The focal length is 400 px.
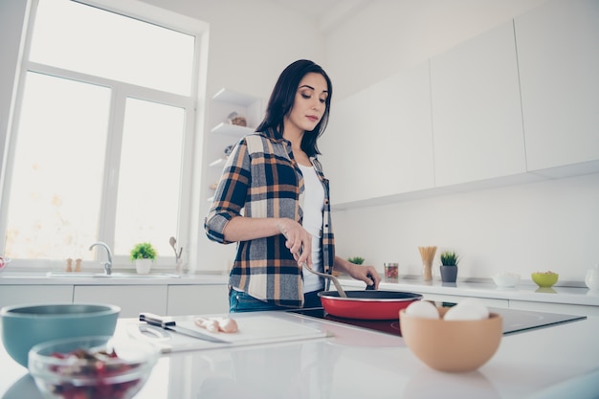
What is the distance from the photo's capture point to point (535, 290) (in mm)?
1807

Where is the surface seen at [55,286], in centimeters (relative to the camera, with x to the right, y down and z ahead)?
(-126, 45, 207)

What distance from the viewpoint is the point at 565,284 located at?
2033 millimetres

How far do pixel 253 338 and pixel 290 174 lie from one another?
701 mm

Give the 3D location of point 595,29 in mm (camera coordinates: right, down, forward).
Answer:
(1315, -757, 1771)

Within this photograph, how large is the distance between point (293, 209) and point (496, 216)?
1670 mm

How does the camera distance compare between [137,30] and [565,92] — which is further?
[137,30]

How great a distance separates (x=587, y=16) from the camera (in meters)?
1.79

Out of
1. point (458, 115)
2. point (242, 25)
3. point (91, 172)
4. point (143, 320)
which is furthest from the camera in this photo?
point (242, 25)

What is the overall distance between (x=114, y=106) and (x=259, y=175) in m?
2.32

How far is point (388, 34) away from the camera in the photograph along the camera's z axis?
3355 mm

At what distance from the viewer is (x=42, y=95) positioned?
283 cm

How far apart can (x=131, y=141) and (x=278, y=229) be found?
253 cm

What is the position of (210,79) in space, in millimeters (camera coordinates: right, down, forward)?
(-745, -996, 3320)

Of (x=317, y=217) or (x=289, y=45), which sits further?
(x=289, y=45)

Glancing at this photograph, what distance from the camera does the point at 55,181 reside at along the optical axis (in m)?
2.79

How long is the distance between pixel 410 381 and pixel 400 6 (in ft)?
11.2

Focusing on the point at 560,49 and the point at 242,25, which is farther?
the point at 242,25

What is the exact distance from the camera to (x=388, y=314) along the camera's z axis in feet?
2.84

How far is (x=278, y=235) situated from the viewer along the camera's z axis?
1.20 m

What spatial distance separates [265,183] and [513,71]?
1573 mm

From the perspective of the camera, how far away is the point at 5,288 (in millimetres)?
1968

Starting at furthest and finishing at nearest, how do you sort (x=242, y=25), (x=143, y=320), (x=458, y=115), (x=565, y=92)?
1. (x=242, y=25)
2. (x=458, y=115)
3. (x=565, y=92)
4. (x=143, y=320)
